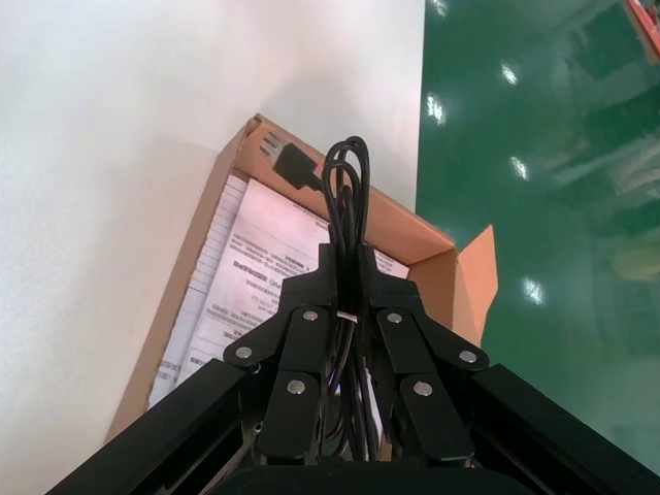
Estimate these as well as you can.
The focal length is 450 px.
Query: Answer this for the image: the point at (136, 84) closer to the camera than the point at (88, 389)? Write 1 for yes and 0 for no.
Result: 0
Query: am i right that the point at (300, 60) is further from camera than the point at (55, 92)
Write 1 for yes and 0 for no.
Result: 1
Query: How far from the camera would you say the point at (282, 413) is?
Result: 8 centimetres.
Query: Is the point at (31, 451) nearer to the point the photo was taken from than the point at (29, 85)? Write 1 for yes and 0 for no.
Result: 1
